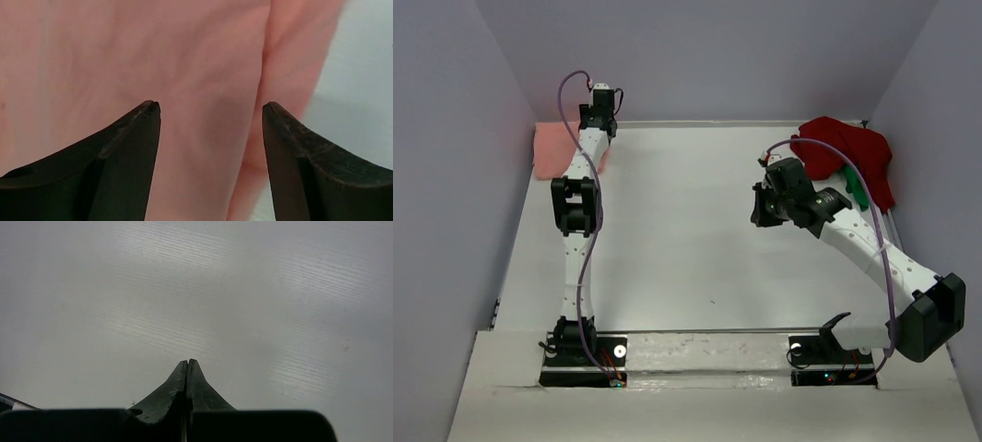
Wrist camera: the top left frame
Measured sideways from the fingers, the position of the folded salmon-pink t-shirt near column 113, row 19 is 6 centimeters to the left.
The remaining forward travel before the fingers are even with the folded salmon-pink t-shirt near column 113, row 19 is 7 centimeters.
